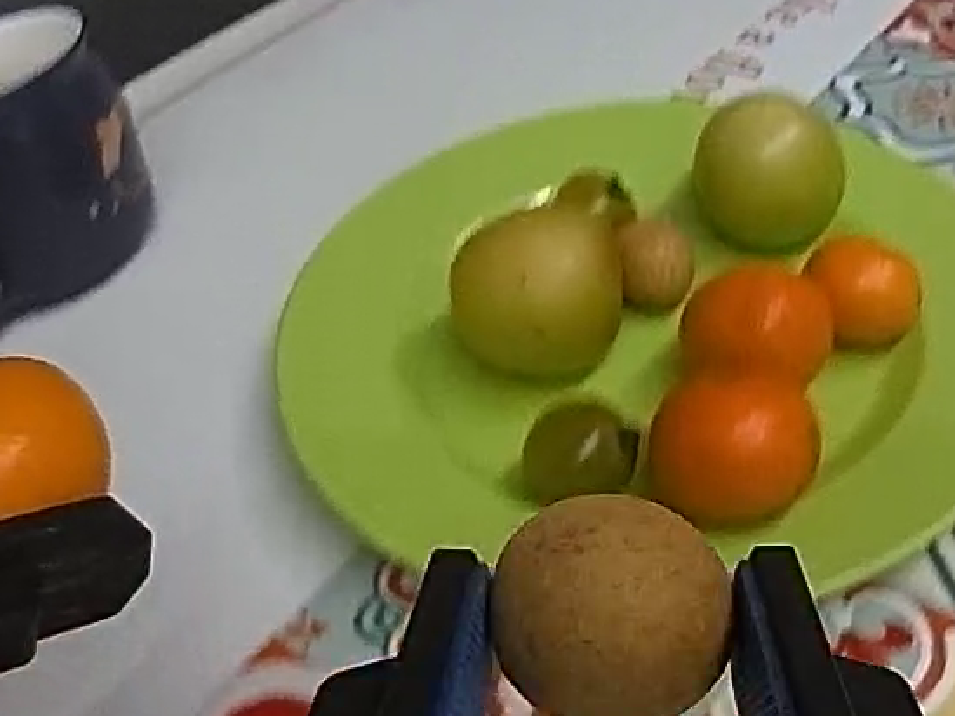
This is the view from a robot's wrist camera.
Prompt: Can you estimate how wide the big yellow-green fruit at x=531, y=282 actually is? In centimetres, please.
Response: 4.6 cm

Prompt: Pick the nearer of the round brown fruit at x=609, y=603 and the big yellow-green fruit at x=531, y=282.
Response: The round brown fruit

